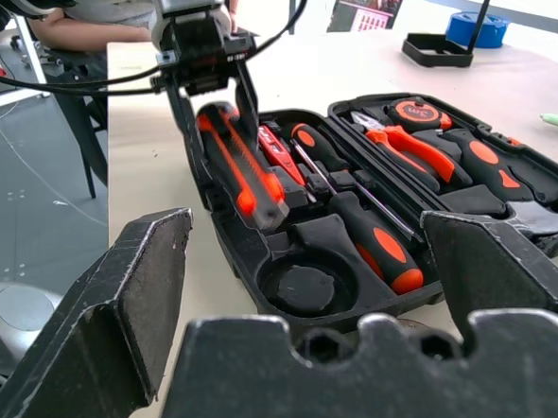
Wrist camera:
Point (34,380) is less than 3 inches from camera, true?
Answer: Yes.
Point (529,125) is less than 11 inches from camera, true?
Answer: No.
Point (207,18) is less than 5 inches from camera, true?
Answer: No.
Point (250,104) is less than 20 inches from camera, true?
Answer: Yes.
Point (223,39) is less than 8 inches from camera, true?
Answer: No.
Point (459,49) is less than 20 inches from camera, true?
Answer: No.
